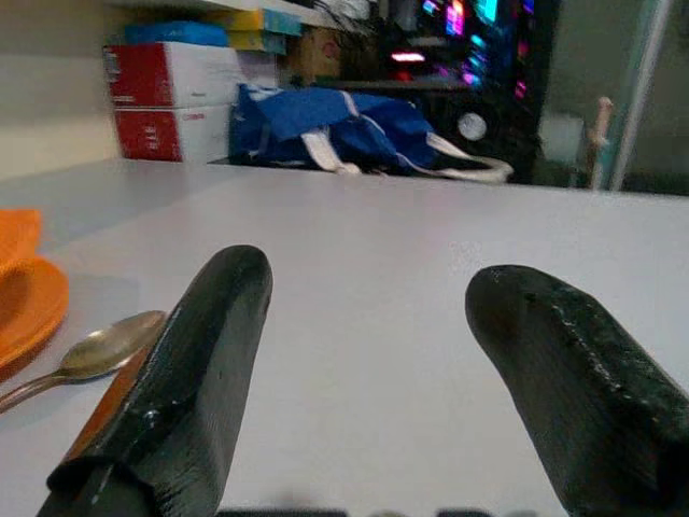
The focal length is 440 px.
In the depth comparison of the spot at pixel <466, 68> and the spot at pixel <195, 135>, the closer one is the spot at pixel <195, 135>.
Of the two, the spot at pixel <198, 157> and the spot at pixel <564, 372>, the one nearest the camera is the spot at pixel <564, 372>.
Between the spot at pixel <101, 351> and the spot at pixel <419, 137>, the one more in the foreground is the spot at pixel <101, 351>.
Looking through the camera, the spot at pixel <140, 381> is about 5.9 centimeters away.
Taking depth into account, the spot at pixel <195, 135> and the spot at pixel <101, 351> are 66.6 centimeters apart.
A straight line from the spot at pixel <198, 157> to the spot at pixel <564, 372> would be 86.4 centimeters long.
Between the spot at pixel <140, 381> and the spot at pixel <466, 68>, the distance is 123.3 centimeters.
